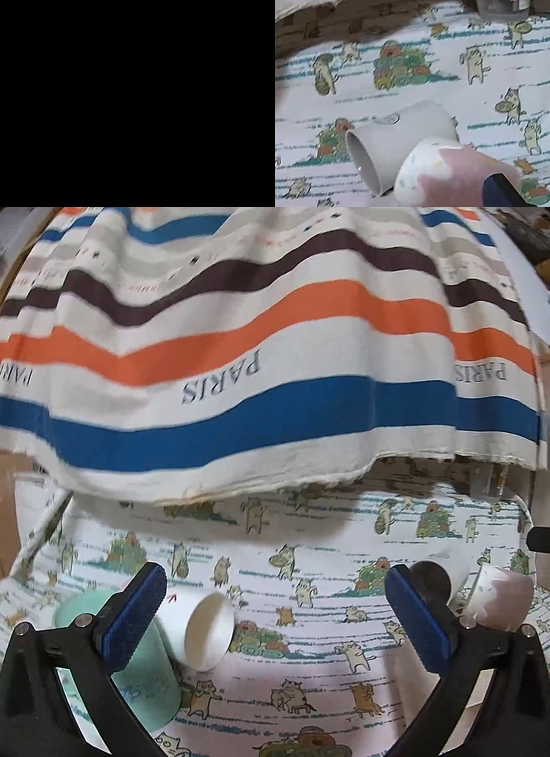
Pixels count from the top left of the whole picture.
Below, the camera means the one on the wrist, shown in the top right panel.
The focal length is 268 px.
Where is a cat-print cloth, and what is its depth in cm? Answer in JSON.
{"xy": [526, 65], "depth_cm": 32.2}
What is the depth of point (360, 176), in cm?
33.3
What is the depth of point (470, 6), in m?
0.385
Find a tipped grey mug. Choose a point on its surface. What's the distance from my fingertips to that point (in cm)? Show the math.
Where the fingertips would meet: at (375, 171), depth ≈ 12.9 cm
Tipped grey mug: at (395, 148), depth ≈ 26.8 cm
Ahead = object depth - fingertip depth = 26.8 - 12.9 = 13.9 cm
Right of the fingertips ≈ 2.2 cm
Down from the fingertips ≈ 1.5 cm
Distance = √(ahead² + right² + down²) = √(13.9² + 2.2² + 1.5²) = 14.2 cm
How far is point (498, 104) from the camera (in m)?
0.339
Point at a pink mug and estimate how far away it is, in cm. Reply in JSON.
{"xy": [454, 198], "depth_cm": 18.6}
